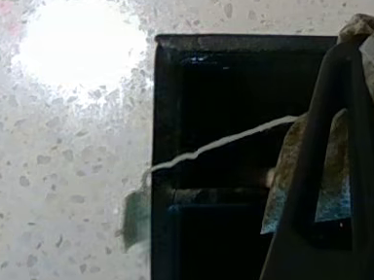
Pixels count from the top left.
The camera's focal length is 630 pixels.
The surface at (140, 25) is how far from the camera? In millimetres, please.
247 millimetres
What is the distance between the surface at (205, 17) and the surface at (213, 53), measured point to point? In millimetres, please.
99 millimetres
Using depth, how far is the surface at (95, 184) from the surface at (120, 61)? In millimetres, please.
46 millimetres
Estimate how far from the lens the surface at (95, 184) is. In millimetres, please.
242 millimetres
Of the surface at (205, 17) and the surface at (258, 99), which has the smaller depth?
the surface at (258, 99)
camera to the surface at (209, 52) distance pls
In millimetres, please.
149 millimetres
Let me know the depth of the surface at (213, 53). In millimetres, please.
149 millimetres
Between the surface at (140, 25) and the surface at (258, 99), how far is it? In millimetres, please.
104 millimetres
